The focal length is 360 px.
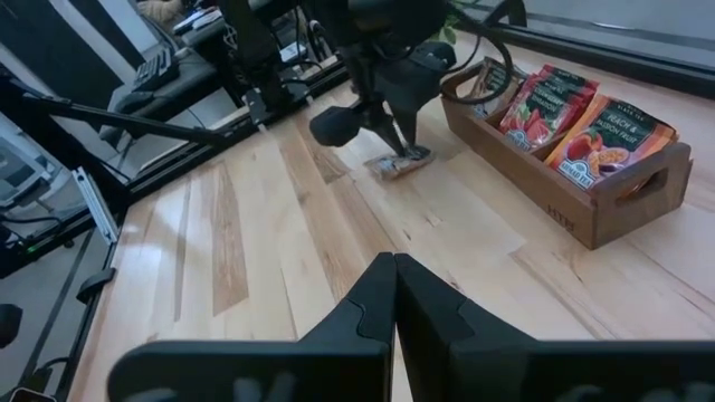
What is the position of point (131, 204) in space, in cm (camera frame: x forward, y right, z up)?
(70.6, -44.8, -0.3)

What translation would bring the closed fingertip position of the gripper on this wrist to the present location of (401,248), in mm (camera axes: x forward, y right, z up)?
(252, 31, -26)

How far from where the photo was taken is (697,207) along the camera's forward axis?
0.902 ft

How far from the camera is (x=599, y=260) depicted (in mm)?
275

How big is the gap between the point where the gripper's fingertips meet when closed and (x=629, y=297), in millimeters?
231

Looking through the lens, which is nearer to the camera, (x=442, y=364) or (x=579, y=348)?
(x=579, y=348)

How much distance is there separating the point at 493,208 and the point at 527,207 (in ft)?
0.101

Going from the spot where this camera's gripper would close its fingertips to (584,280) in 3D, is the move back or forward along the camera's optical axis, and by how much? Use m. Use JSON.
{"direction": "forward", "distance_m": 0.160}

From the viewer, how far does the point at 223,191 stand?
0.594m

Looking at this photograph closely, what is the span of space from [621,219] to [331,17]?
30.0 cm

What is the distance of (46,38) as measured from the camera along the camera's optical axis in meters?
2.614

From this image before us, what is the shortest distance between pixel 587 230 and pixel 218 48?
3.471 feet

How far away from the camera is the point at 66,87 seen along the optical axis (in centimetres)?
275.5

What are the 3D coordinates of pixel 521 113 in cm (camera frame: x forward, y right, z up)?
(35.5, 15.9, 8.8)

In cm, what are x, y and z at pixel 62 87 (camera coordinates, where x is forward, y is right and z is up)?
(272.9, -226.2, 88.1)

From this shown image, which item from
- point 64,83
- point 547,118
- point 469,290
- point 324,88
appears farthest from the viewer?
point 64,83

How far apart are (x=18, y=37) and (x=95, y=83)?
49.6 centimetres

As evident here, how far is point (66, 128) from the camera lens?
624 mm

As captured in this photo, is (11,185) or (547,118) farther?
(11,185)

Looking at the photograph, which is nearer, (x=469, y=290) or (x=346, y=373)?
(x=346, y=373)

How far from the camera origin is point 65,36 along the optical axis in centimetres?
268.5

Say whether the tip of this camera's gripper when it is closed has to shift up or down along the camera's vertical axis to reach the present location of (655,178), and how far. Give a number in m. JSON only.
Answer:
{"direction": "up", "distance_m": 0.037}

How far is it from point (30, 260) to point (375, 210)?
726mm

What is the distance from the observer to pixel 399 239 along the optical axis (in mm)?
371

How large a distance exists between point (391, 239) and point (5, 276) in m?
0.786

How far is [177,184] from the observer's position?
0.687m

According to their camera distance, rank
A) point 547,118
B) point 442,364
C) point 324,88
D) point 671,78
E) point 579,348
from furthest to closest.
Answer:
point 324,88 → point 671,78 → point 547,118 → point 442,364 → point 579,348
